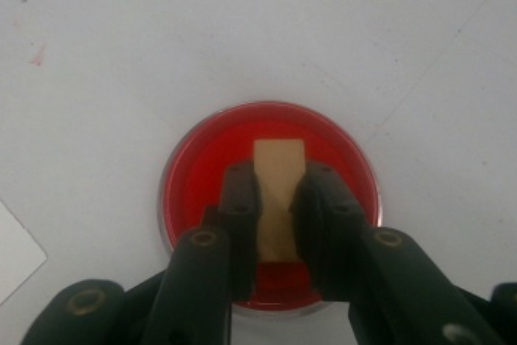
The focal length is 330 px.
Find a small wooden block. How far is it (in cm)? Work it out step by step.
Location: (278, 153)
Endpoints: (279, 139), (279, 260)
Apparent span = 260 - 139 = 121 px
True span ≈ 3.5 cm
Distance = focal length · true span / apparent span = 330 · 3.5 / 121 = 9.5 cm
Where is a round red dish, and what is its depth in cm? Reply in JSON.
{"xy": [217, 145], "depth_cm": 12.2}
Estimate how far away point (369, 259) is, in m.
0.065
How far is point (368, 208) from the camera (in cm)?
11.5
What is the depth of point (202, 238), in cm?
7.1
